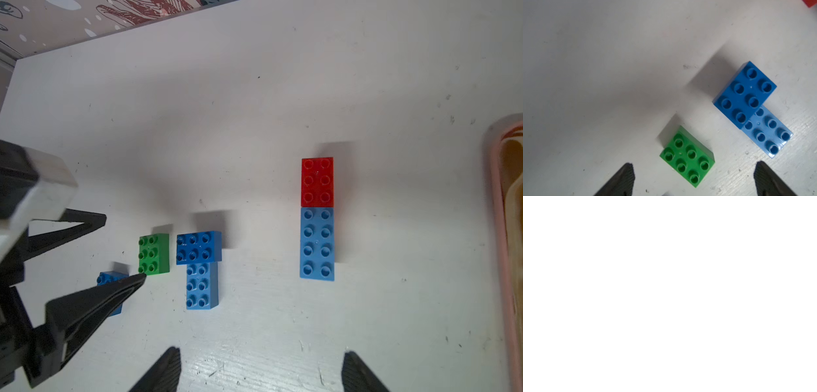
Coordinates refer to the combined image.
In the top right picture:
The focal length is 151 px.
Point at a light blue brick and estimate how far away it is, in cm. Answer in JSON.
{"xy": [769, 133], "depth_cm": 14.9}
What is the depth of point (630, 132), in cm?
17.4
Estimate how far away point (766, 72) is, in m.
0.17
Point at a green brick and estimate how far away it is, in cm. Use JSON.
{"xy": [687, 156], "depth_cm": 14.9}
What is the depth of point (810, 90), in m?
0.17
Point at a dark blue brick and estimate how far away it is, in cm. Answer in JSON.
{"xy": [745, 93], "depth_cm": 13.2}
